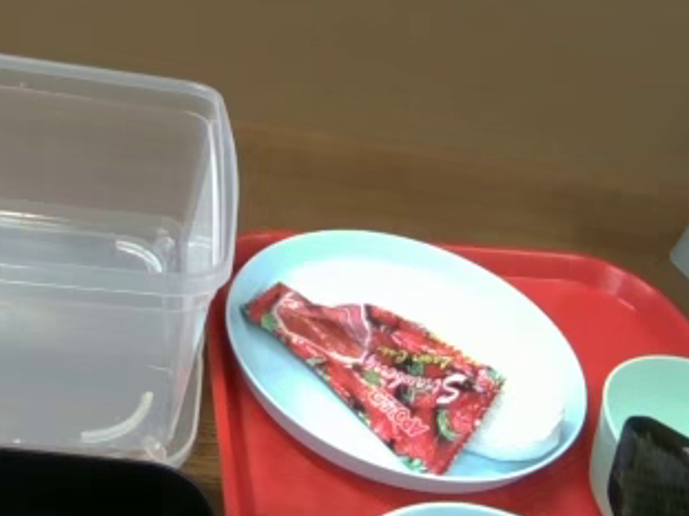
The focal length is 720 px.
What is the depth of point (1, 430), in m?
0.291
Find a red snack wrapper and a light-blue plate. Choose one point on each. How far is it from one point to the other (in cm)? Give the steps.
Red snack wrapper: at (404, 377), depth: about 33.5 cm
Light-blue plate: at (348, 266), depth: about 43.4 cm
Offset across the image: about 4.5 cm
Depth offset = 43.4 - 33.5 = 9.9 cm
Total distance = sqrt(offset across the image^2 + depth offset^2) = sqrt(4.5^2 + 9.9^2) = 10.9 cm
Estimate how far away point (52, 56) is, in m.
0.579
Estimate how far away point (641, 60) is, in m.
0.612
